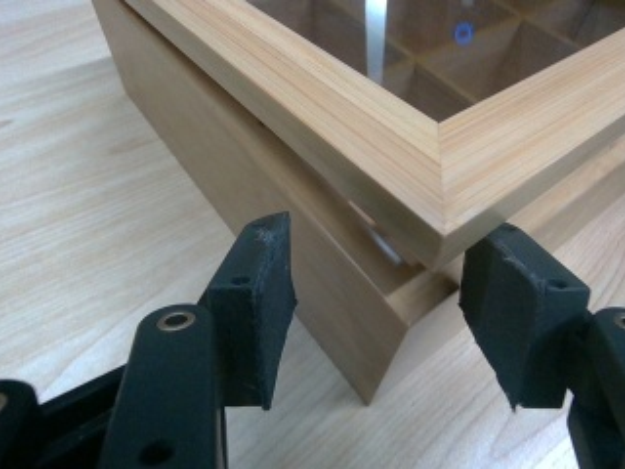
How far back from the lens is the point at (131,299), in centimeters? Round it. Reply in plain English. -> In this image, the depth of the point at (131,299) is roughly 18 centimeters.
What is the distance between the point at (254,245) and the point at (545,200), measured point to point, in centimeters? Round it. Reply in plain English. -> The straight-line distance between the point at (254,245) and the point at (545,200) is 8 centimeters.
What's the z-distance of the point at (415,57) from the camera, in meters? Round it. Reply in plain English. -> From the lens, the point at (415,57) is about 0.17 meters away.
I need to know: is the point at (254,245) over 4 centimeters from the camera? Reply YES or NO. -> YES.
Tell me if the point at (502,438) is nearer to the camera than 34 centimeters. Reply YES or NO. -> YES.
